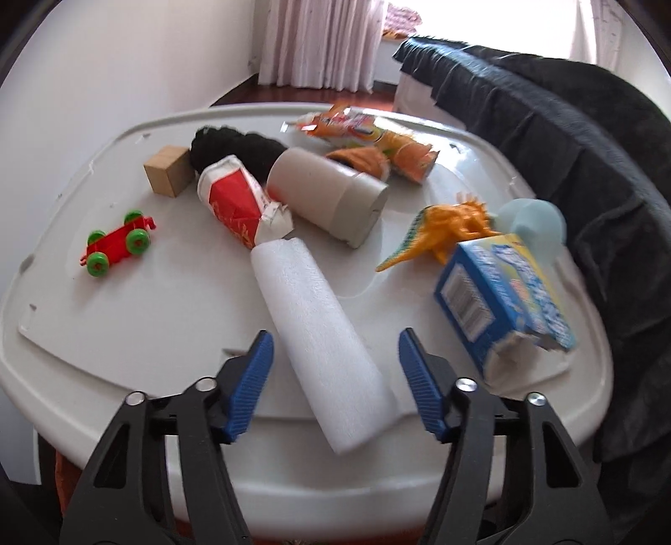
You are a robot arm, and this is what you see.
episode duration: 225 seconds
Q1. Give me the range from the camera to the blue carton seen at (503,310). Roughly is fine.
A1. 10 centimetres

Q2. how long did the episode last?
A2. the episode lasted 225 seconds.

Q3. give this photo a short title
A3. gripper over a cluttered white table

Q4. Now determine: the surface at (218,416) or the table seen at (126,302), which is farther from the camera?
A4. the table seen at (126,302)

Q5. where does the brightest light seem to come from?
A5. a bright window at the back

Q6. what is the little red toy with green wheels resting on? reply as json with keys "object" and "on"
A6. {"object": "red toy with green wheels", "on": "white table"}

Q7. What's the depth of the point seen at (319,336) in this frame? Roughly is fine.
A7. 12 centimetres

